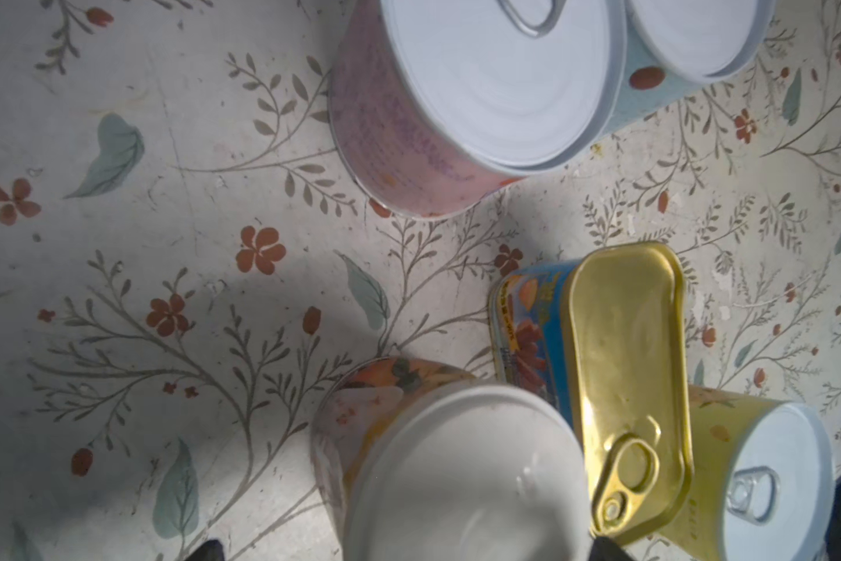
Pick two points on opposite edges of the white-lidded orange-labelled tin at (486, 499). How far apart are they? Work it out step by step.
True span ≈ 6.2 cm
Edges: (339, 542), (584, 472)
Apparent span = √((584 − 339)² + (542 − 472)²) = 255 px
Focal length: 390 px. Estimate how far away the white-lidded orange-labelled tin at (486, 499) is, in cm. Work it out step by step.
Distance = focal length × true span / apparent span = 390 × 6.2 / 255 = 9.5 cm
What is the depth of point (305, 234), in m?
0.144
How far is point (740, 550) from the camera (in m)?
0.152
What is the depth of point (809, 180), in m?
0.254
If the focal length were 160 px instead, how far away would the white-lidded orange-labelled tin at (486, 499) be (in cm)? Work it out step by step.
Distance = focal length × true span / apparent span = 160 × 6.2 / 255 = 3.9 cm
